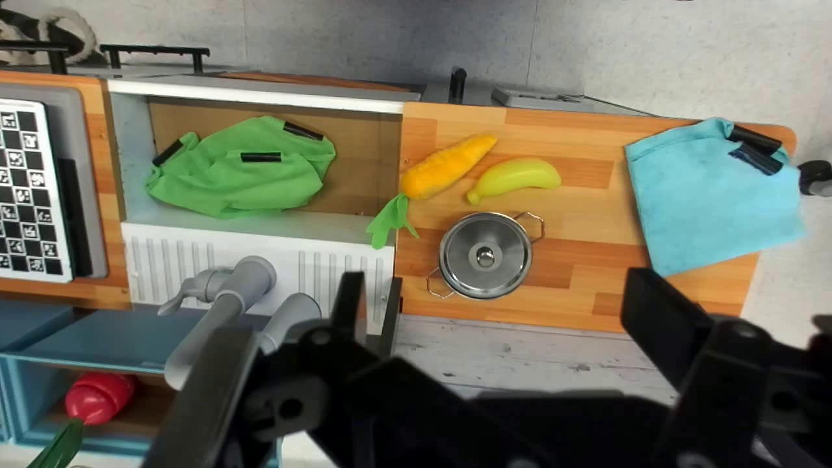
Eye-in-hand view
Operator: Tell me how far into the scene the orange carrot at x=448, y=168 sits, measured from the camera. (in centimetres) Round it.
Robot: 48
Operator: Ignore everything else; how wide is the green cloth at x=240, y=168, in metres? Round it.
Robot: 0.11
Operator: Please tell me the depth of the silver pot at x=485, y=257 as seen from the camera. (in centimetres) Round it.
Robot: 53
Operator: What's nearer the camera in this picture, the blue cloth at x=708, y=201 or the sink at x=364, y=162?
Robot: blue cloth
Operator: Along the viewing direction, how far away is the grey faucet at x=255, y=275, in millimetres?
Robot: 534
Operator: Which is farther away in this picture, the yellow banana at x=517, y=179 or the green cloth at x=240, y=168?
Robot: green cloth
